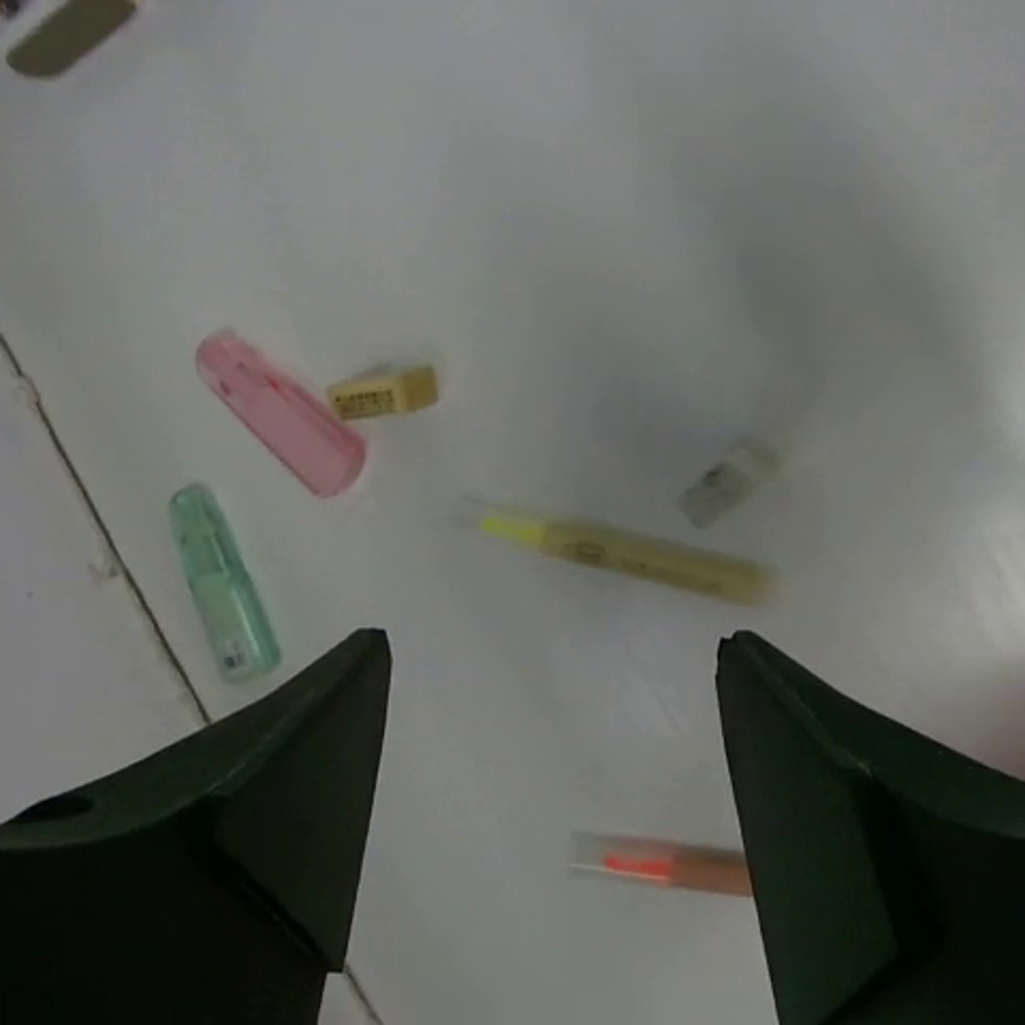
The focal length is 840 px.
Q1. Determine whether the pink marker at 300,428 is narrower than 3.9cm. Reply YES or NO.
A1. YES

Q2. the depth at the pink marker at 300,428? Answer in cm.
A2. Around 32.2cm.

